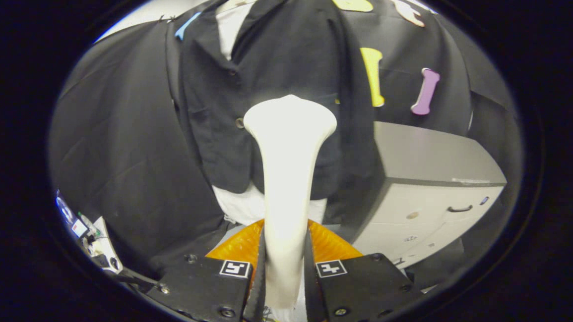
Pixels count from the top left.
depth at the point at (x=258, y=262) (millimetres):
73
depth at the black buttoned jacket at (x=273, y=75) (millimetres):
242
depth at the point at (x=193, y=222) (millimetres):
1073
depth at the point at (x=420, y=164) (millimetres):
238
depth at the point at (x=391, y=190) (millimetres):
250
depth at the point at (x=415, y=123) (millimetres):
598
